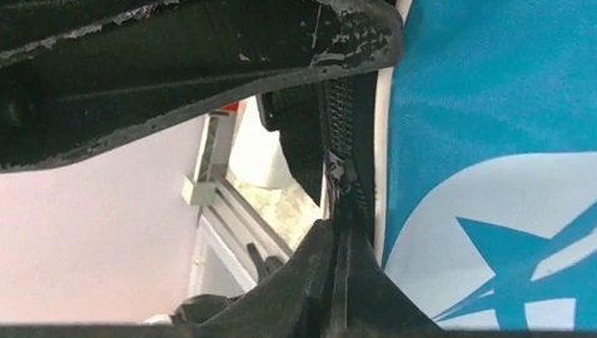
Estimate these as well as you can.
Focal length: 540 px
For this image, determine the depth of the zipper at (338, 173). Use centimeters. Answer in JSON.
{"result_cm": 12.7}
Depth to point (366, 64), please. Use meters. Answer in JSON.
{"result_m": 0.107}
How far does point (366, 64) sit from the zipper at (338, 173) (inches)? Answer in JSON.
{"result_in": 1.2}
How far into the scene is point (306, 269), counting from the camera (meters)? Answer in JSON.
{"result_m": 0.104}
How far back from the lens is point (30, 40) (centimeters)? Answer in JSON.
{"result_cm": 9.3}
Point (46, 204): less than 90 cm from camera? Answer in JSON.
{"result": true}
